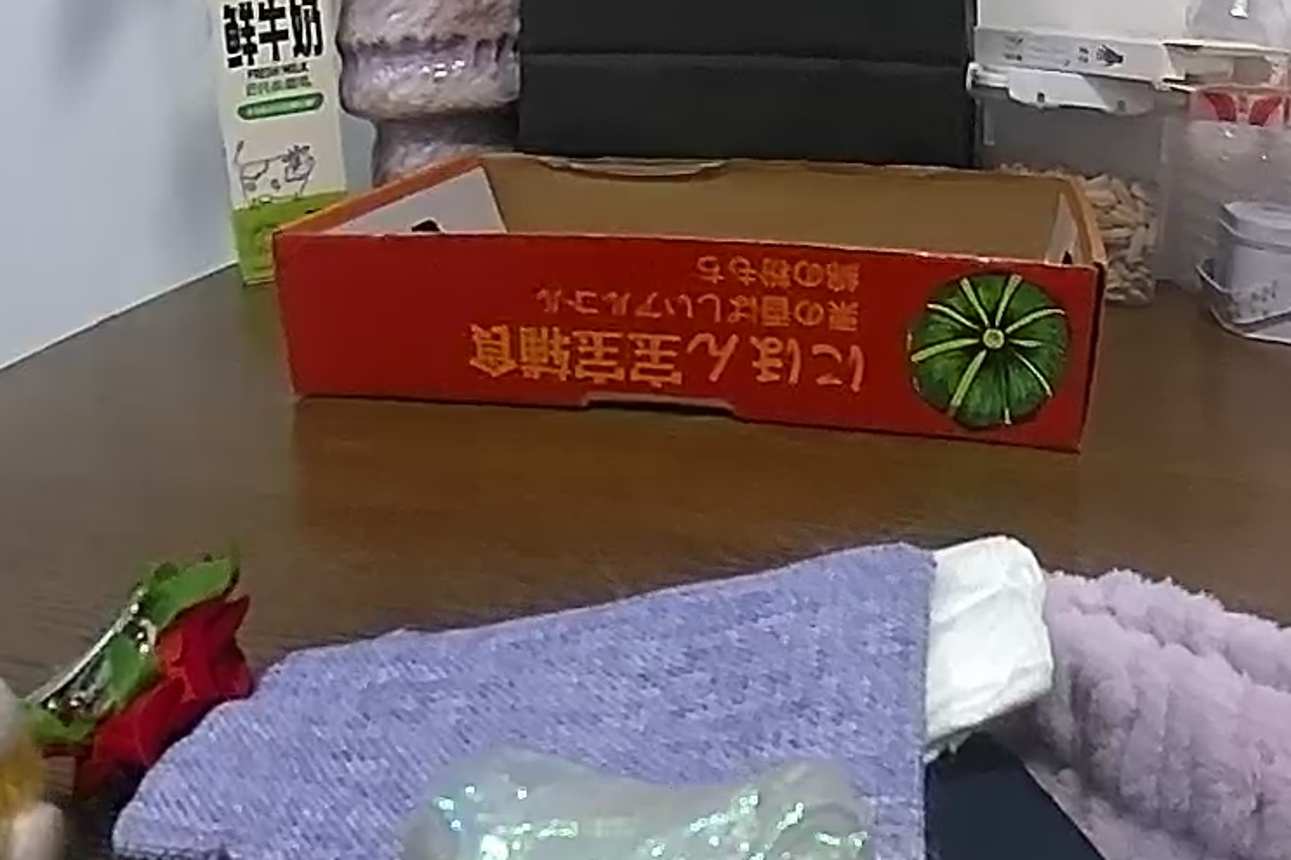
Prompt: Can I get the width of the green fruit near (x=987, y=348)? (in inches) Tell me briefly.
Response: For the green fruit near (x=987, y=348), the width is 2.2 inches.

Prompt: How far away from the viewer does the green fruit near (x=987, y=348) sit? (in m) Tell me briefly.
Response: Relative to the camera, the green fruit near (x=987, y=348) sits at a depth of 0.447 meters.

